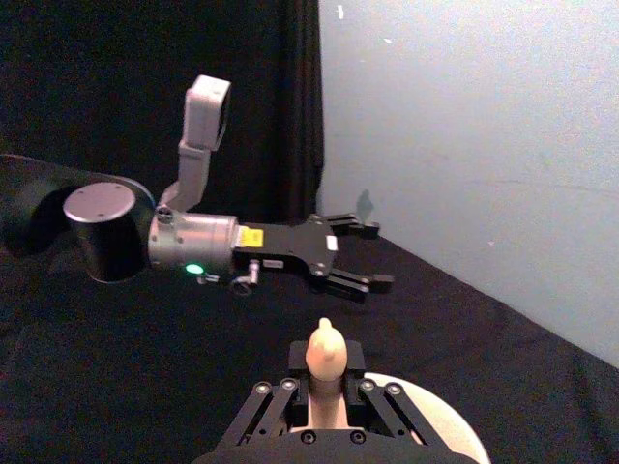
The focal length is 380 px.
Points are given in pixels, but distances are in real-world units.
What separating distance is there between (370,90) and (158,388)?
2.106 ft

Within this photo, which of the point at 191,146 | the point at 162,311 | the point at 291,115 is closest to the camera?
the point at 191,146

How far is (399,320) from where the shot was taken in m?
0.490

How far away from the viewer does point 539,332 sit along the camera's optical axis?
17.99 inches

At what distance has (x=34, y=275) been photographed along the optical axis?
0.606 metres

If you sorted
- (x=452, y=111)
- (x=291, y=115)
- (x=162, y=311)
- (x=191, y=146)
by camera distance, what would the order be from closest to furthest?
(x=191, y=146) → (x=162, y=311) → (x=452, y=111) → (x=291, y=115)

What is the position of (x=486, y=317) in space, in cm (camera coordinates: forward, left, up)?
(48.8, -23.1, -11.0)

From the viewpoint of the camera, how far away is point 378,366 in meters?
0.409

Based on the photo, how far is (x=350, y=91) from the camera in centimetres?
82.3

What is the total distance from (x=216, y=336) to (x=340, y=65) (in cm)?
65.8

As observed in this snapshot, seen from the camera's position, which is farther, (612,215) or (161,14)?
(161,14)

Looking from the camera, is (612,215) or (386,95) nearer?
(612,215)

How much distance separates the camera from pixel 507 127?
492 mm

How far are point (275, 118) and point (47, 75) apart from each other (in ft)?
1.614

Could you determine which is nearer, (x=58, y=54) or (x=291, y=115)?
(x=58, y=54)

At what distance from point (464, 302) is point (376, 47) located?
49.5cm

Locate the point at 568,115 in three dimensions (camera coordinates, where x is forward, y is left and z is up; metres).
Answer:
(0.422, -0.292, 0.131)

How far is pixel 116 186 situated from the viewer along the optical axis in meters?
0.353

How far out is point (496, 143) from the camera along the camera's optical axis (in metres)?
0.511

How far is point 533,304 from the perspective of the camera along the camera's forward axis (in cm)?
48.9

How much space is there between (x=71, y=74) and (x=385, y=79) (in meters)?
0.645

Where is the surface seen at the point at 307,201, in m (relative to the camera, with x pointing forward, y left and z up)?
(1.015, 0.001, 0.082)

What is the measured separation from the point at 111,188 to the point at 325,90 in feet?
2.257
